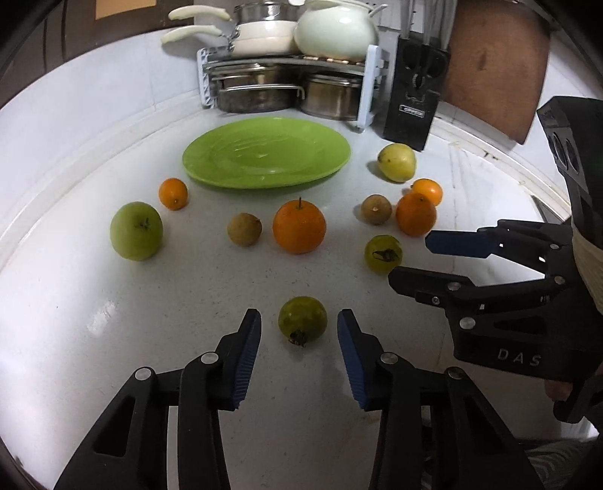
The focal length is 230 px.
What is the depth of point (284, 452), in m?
0.095
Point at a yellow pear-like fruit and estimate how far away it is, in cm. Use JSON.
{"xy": [397, 161], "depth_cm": 23.5}
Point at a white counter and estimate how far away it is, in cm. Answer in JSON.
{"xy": [112, 339], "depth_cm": 12.6}
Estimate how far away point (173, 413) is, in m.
0.103
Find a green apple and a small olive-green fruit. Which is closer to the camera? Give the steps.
Green apple: at (136, 231), depth ≈ 14.7 cm
Small olive-green fruit: at (302, 320), depth ≈ 12.6 cm
Compare the depths: 12.6 < 14.7
Closer: small olive-green fruit
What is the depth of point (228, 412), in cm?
10.9
